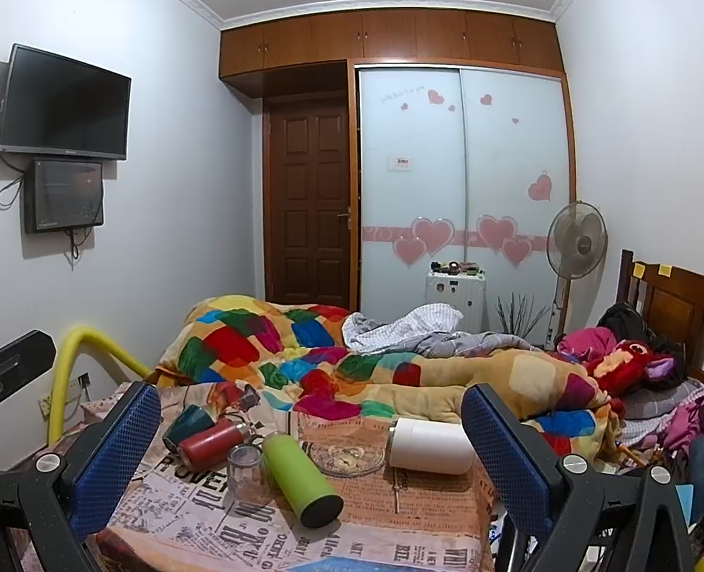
* **the fan near (577, 245) distance from viewpoint:** 1.65 meters
* **farther target (the spot at pixel (300, 332), the spot at pixel (302, 274)):** the spot at pixel (302, 274)
* **the spot at pixel (93, 432) depth:** 0.07 meters
* **est. distance the spot at pixel (527, 36) to the fan near (577, 245):** 1.54 meters
* **farther of the spot at pixel (209, 342) and the spot at pixel (527, 36):** the spot at pixel (527, 36)
* **distance between the spot at pixel (209, 342) and the spot at pixel (302, 274):** 2.16 meters
